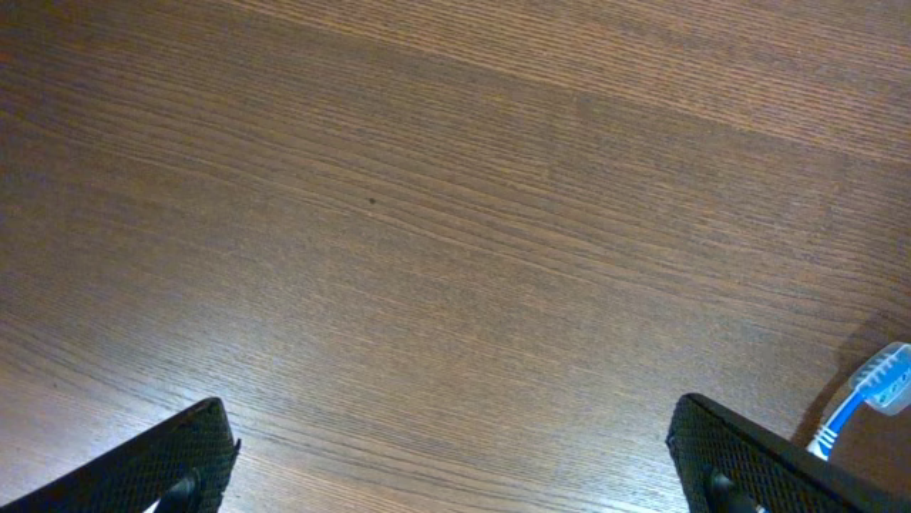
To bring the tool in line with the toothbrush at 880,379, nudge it right.
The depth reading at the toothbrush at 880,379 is twenty-five centimetres.
